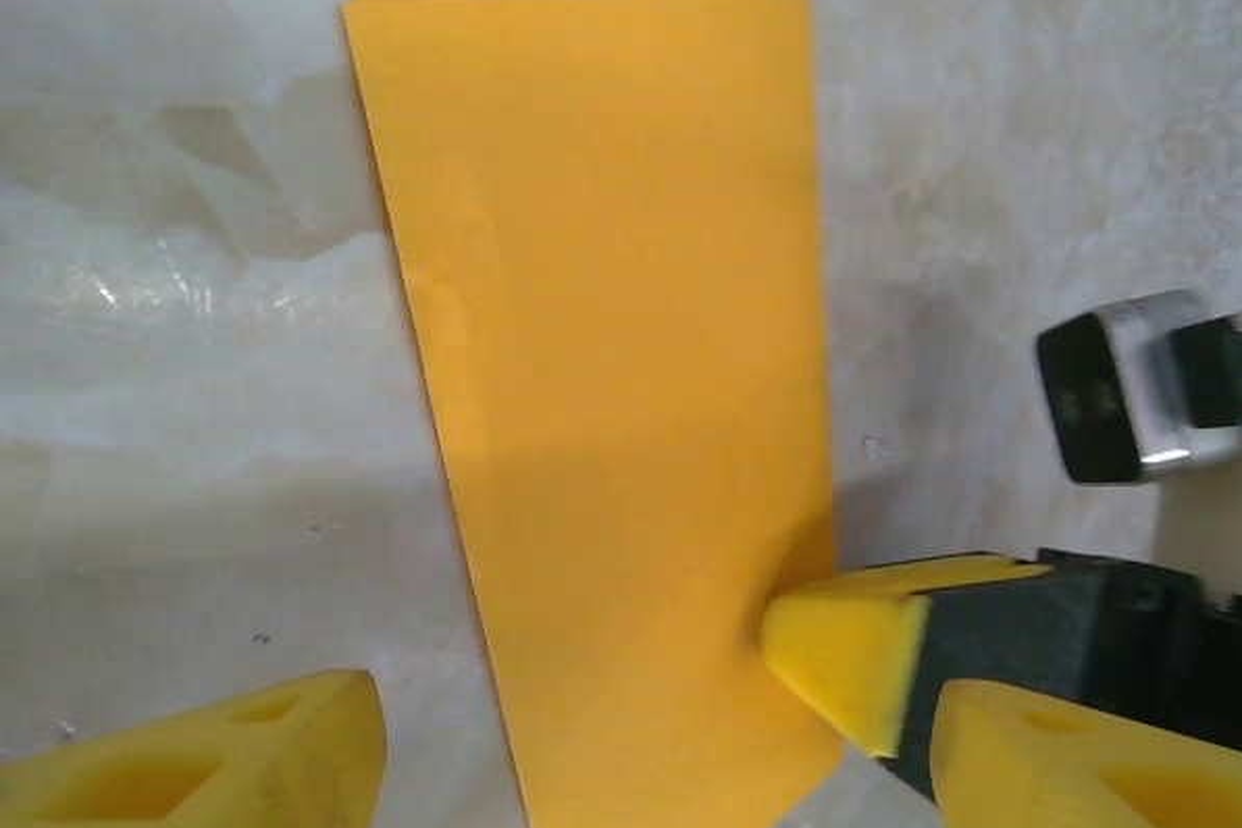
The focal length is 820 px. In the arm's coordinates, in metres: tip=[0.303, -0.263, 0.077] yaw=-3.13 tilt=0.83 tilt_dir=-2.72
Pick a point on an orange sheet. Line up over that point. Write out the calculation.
Orange sheet: at (593, 157)
Spot straight below the gripper: (403, 584)
Gap right in the picture ≈ 0.039 m
Gap up in the picture ≈ 0.072 m
Picture right, in the arm's axes = (cos(yaw), sin(yaw)) = (cos(-3.13), sin(-3.13)) = (-1.000, -0.012)
Picture up, in the arm's axes = (-sin(yaw), cos(yaw)) = (0.012, -1.000)
Move = gap right × picture right + gap up × picture up = 0.039 × (-1.000, -0.012) + 0.072 × (0.012, -1.000) = (-0.038, -0.072) m
New position = tip + move = (0.303, -0.263) + (-0.038, -0.072) = (0.265, -0.335) m
Length of the move = √((-0.038)² + (-0.072)²) = 0.081 m
Already lined up (within 0.02 m)? 0.081 ≥ 0.02, so no
